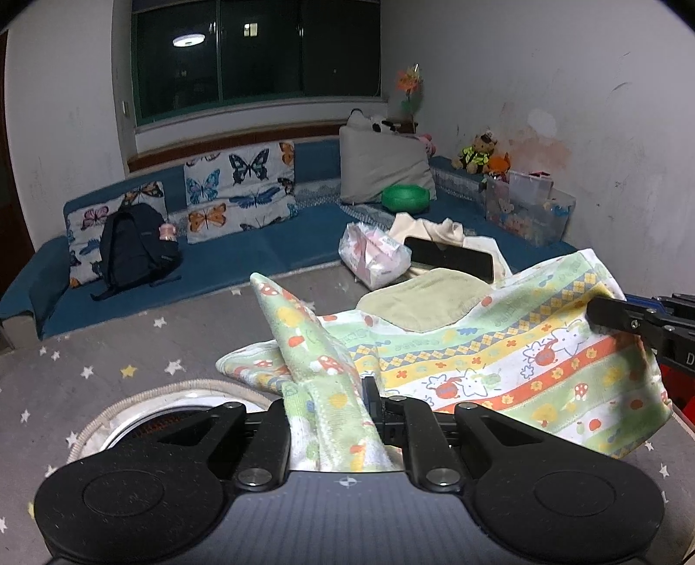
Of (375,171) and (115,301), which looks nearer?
(115,301)

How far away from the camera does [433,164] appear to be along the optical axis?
6.389 feet

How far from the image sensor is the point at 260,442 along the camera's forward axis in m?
0.07

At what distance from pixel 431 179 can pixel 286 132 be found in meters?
0.97

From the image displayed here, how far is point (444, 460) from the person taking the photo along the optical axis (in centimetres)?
6.6

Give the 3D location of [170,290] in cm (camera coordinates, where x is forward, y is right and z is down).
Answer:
(111.4, -69.2, -5.8)

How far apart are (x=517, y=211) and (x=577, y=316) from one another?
142.5 cm

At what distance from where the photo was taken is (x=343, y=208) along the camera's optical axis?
5.809ft

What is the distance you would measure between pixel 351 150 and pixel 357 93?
1.15 meters

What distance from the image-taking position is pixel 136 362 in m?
0.37

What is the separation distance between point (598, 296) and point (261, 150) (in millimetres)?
1722

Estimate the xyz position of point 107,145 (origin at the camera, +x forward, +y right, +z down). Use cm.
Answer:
(127.0, -136.8, -90.6)

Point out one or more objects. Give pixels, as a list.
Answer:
- patterned garment [478, 365]

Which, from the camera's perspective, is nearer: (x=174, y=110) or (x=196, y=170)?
(x=196, y=170)

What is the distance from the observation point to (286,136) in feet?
6.05

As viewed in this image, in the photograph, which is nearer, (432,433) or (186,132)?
(432,433)

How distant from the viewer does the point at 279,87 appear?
2101 mm

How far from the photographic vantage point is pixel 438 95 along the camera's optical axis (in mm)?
1868
